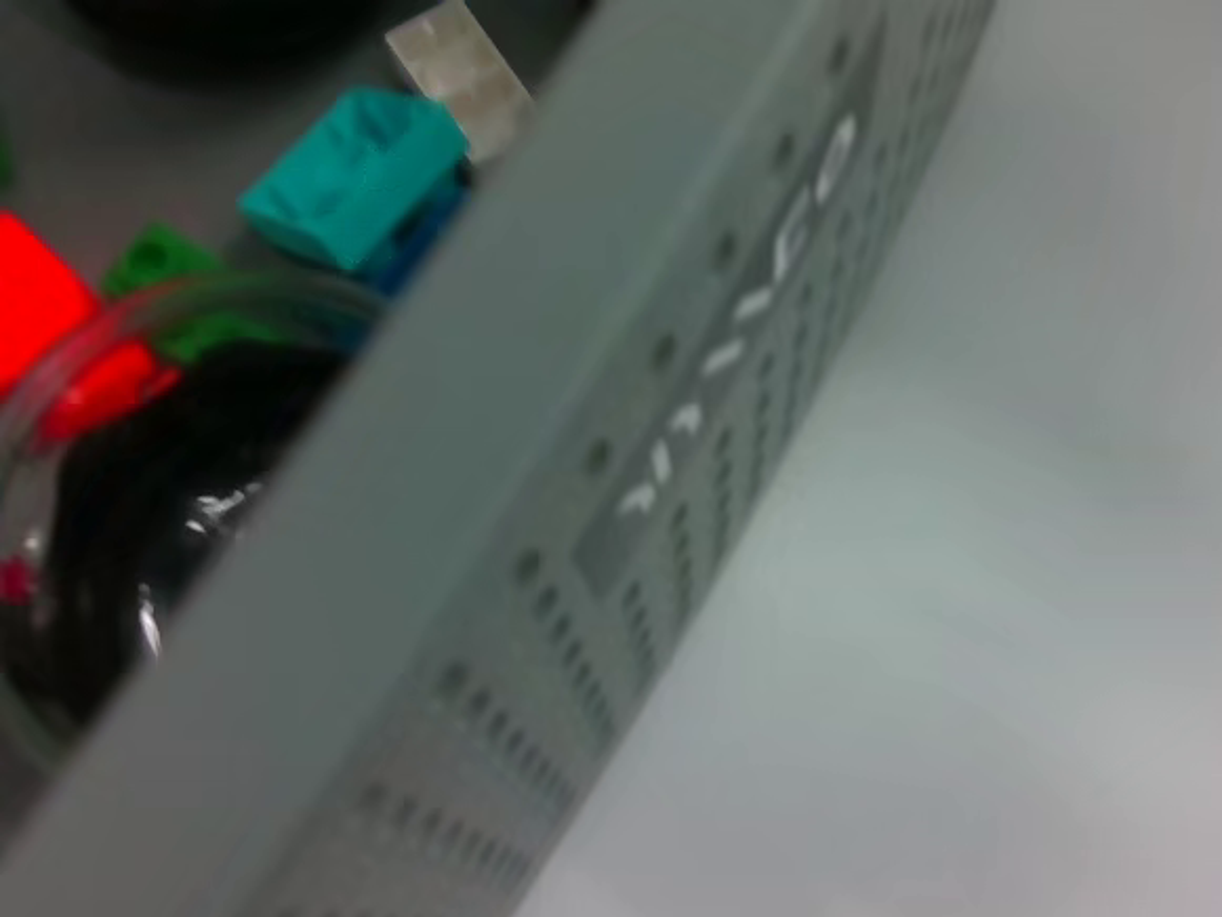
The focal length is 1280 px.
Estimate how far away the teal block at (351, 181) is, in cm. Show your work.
Physical size ≈ 3.6 cm
Opposite edges: (285, 248), (432, 101)
Size in pixels = √((432 − 285)² + (248 − 101)²) = 208 px
Depth = focal length × physical size / size in pixels = 1280 × 3.6 / 208 = 22.2 cm
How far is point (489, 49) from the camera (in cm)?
23.7
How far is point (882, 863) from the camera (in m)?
0.206
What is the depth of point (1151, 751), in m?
0.209
